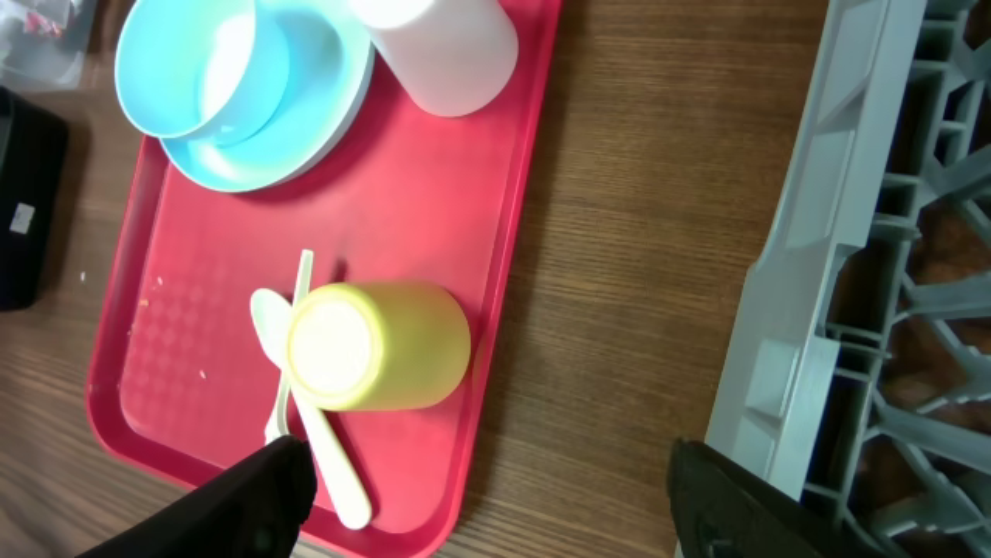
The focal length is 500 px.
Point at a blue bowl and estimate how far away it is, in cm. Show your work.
Location: (202, 70)
Opposite edges: (115, 72), (288, 72)
Apparent size = 288 − 115 = 173 px
Real size ≈ 11.6 cm
Distance from the camera = focal length × real size ÷ apparent size = 500 × 11.6 ÷ 173 = 33.5 cm
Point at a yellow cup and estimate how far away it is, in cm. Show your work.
Location: (380, 338)
Opposite edges: (379, 284), (379, 409)
Apparent size = 409 − 284 = 125 px
Real size ≈ 5.8 cm
Distance from the camera = focal length × real size ÷ apparent size = 500 × 5.8 ÷ 125 = 23.2 cm
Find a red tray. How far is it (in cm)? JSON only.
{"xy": [400, 210], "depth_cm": 31.2}
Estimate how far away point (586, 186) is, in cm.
28.0
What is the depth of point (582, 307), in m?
0.273
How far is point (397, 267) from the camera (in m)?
0.308
